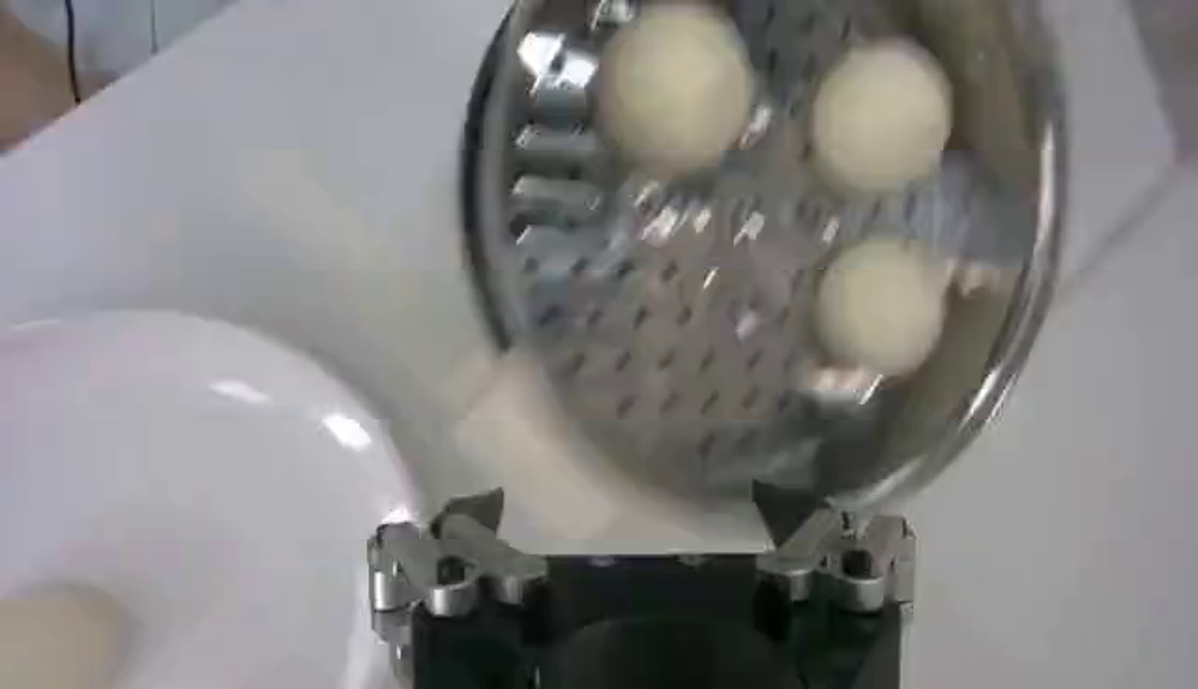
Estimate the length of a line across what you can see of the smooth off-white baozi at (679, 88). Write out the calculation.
Physical span ≈ 7.1 cm
Opposite edges: (598, 88), (753, 88)
Apparent span = 753 - 598 = 155 px
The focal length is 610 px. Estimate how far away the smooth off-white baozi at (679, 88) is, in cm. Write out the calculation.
Depth = focal length * physical span / apparent span = 610 * 7.1 / 155 = 27.9 cm
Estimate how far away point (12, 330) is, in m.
0.325
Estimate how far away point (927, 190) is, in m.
0.357
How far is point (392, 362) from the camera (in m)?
0.417
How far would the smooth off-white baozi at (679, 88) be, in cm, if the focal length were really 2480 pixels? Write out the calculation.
Depth = focal length * physical span / apparent span = 2480 * 7.1 / 155 = 113.6 cm
